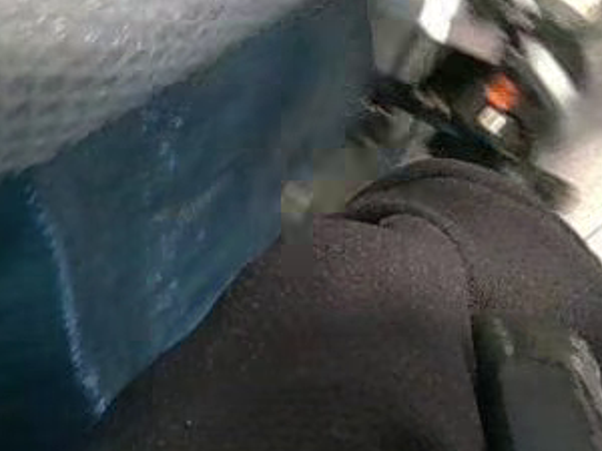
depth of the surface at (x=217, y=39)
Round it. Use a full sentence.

As far as I can tell, the surface at (x=217, y=39) is 11 inches from the camera.

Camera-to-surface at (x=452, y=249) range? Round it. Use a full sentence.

The surface at (x=452, y=249) lies at roughly 4 inches from the camera.

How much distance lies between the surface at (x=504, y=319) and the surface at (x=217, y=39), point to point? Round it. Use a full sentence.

Measured in 3D, the distance from the surface at (x=504, y=319) to the surface at (x=217, y=39) is 8 inches.

